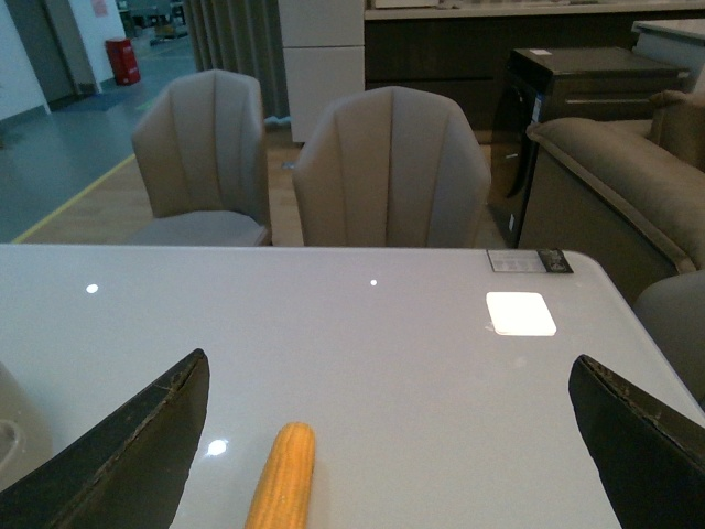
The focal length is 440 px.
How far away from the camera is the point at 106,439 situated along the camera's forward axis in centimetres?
7.0

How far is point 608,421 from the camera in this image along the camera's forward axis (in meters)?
0.086

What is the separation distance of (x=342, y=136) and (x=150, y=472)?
3.258 feet

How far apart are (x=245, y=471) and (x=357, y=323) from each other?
0.271 m

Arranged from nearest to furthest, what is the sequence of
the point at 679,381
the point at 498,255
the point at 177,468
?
the point at 177,468
the point at 679,381
the point at 498,255

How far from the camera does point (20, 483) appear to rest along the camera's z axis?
6.2 cm

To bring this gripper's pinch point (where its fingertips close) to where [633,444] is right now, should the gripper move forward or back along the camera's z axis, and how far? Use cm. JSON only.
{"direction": "back", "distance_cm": 2.1}

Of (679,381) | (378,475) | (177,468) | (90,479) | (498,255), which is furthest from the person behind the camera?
(498,255)

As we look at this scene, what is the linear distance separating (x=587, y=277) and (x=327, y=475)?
1.824 ft

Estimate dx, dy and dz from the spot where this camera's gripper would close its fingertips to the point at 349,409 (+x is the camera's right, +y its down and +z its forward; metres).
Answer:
(-0.011, 0.137, 0.401)

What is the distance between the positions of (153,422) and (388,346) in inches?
21.13

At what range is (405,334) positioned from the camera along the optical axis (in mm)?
622

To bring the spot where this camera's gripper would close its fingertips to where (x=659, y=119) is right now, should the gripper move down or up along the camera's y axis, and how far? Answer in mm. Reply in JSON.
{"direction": "up", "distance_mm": 517}

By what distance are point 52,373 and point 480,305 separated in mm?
599

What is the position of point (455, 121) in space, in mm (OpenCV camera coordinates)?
(232, -335, 991)

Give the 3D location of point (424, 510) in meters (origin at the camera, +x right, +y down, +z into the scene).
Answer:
(0.066, 0.222, 0.402)

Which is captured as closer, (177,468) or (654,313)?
(177,468)

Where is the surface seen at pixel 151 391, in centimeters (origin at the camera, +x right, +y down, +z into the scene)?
(-3.8, 2.3, 8.2)

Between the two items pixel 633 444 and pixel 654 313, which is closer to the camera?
pixel 633 444

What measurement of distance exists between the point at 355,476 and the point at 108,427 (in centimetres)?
39.6

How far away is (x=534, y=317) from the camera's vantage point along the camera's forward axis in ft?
2.126

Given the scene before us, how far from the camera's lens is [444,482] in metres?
0.428

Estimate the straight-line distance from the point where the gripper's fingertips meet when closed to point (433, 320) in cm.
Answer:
56.0

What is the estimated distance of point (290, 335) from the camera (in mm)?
622

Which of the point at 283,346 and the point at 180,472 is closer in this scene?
the point at 180,472

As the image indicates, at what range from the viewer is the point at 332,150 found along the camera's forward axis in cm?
100.1

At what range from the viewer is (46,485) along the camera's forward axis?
0.202ft
